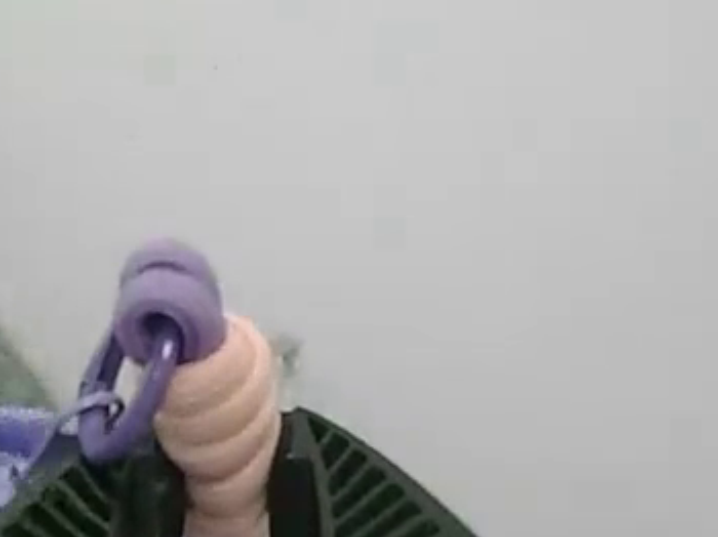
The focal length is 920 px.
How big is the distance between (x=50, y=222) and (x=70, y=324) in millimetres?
52

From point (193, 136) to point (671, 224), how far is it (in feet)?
0.647

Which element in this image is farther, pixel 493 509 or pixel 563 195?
pixel 493 509

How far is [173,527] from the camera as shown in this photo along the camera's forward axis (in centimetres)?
11.3

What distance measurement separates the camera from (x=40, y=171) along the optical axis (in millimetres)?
424

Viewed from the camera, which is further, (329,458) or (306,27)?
(306,27)

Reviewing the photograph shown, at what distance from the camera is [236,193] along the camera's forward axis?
0.400 metres

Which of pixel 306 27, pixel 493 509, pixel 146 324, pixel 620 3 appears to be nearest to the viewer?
pixel 146 324

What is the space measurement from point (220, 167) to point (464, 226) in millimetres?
109

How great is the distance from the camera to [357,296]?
1.304 feet

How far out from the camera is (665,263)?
14.07 inches

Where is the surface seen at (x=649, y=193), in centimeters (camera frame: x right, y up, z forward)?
(10.7, 2.8, 35.2)

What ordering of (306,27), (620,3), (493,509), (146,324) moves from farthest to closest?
(493,509) → (306,27) → (620,3) → (146,324)

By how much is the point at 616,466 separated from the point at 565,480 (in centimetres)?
2.2

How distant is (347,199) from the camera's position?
38.6 centimetres

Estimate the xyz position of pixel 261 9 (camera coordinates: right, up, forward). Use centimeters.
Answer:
(-4.0, 10.6, 37.3)

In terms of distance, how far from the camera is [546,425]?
39.0cm

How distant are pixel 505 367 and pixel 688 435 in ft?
0.241

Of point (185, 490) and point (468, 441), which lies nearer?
point (185, 490)

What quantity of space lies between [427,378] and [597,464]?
7.6cm

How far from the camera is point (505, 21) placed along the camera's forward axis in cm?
34.9

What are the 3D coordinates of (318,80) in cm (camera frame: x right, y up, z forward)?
(-1.6, 7.7, 37.5)

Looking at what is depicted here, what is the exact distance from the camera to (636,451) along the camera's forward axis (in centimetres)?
38.2
